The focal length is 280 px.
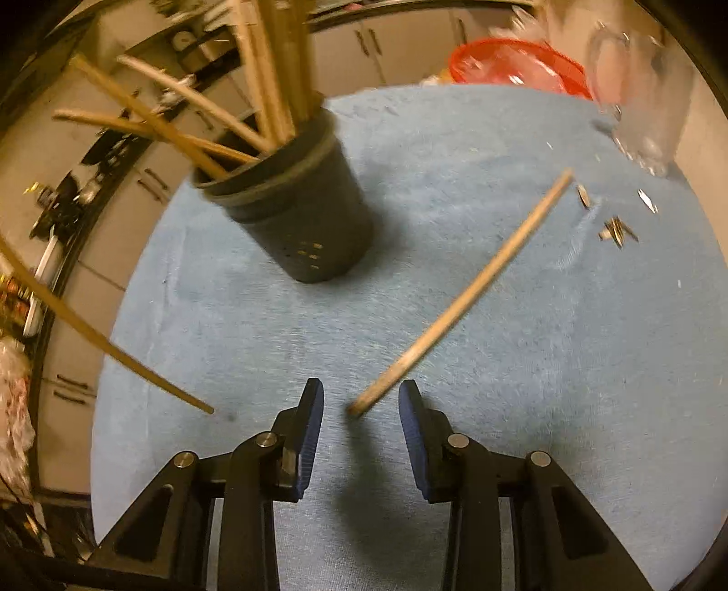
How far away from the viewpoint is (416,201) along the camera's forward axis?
0.618 feet

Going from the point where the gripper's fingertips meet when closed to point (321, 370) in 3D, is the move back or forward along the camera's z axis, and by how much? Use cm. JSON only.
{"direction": "forward", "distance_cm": 3.3}

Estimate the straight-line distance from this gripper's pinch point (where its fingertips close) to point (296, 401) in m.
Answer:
0.051

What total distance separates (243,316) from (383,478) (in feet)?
0.484

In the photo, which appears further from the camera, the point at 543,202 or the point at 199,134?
the point at 199,134

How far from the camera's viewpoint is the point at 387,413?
14.1 cm

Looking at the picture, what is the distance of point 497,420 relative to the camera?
12.2cm

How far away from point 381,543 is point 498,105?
391mm

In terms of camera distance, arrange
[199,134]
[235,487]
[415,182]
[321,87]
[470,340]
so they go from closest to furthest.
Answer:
[235,487] < [470,340] < [415,182] < [199,134] < [321,87]

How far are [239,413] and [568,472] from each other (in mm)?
203

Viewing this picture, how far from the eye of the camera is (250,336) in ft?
0.615

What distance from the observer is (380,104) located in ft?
0.860

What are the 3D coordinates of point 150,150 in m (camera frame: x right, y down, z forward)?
(-0.788, -0.618, 0.691)

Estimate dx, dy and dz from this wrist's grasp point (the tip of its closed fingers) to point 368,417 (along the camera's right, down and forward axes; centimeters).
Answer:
(0.4, 1.9, 1.4)

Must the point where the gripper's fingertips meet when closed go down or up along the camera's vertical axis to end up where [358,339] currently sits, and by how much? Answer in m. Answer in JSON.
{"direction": "up", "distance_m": 0.022}

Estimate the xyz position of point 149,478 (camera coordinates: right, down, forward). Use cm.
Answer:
(-19.4, 15.1, 16.8)

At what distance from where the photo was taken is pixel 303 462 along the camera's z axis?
0.077 m

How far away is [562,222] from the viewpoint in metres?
0.146

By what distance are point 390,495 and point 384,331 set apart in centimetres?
9.2

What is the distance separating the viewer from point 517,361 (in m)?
0.129

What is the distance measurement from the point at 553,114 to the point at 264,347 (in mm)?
365

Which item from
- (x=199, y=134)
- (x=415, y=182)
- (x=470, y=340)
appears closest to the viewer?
(x=470, y=340)

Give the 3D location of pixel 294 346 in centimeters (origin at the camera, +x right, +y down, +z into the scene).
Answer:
(-4.1, 2.0, 17.3)

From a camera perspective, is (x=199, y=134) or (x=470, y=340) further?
(x=199, y=134)

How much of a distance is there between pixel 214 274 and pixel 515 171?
0.270 meters

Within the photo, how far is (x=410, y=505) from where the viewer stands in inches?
4.63

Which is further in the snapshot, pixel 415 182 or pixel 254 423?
pixel 415 182
